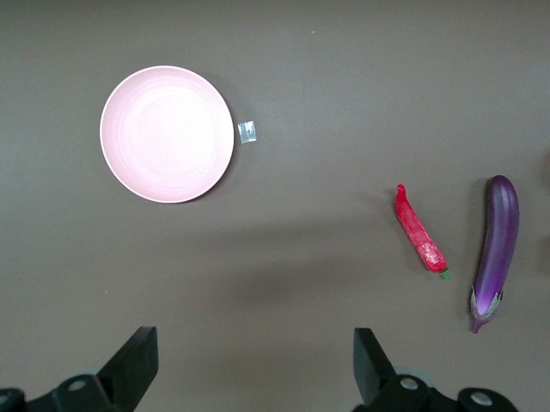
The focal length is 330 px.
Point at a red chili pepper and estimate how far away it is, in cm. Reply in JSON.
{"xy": [434, 261], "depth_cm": 50.6}
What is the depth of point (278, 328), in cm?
54.8
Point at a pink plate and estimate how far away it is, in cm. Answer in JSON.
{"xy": [167, 124], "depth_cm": 50.4}
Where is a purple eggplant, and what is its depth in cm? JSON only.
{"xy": [503, 206], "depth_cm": 48.7}
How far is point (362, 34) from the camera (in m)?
0.49
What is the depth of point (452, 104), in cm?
49.8
